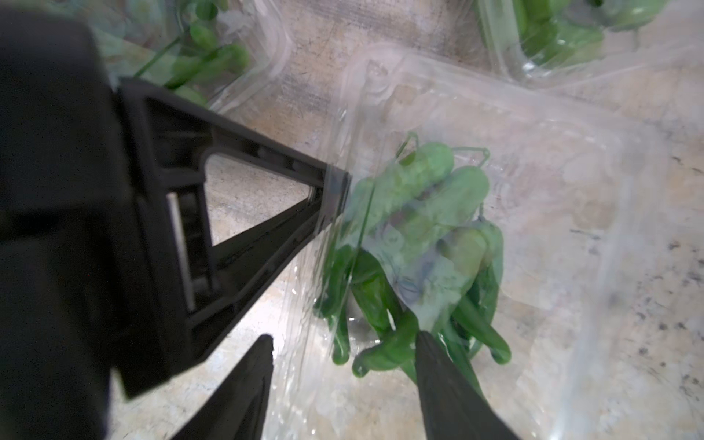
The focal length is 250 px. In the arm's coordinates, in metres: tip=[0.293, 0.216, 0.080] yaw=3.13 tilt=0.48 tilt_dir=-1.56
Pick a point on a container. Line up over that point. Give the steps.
Container: at (575, 165)
Where the gripper would land: (346, 311)
Gap right in the image ≈ 0.153 m
Gap up in the image ≈ 0.080 m
Image right, in the arm's axes = (cos(yaw), sin(yaw)) = (cos(3.13), sin(3.13)) = (-1.000, 0.012)
Image up, in the arm's axes = (-sin(yaw), cos(yaw)) = (-0.012, -1.000)
Move = gap right · image right + gap up · image up = 0.153 · (-1.000, 0.012) + 0.080 · (-0.012, -1.000) = (-0.154, -0.078) m
New position = tip + move = (0.293, 0.216) + (-0.154, -0.078) = (0.139, 0.138) m
Length of the move = √((-0.154)² + (-0.078)²) = 0.173 m
Lined up before the move (within 0.02 m)? 0.173 ≥ 0.02, so no
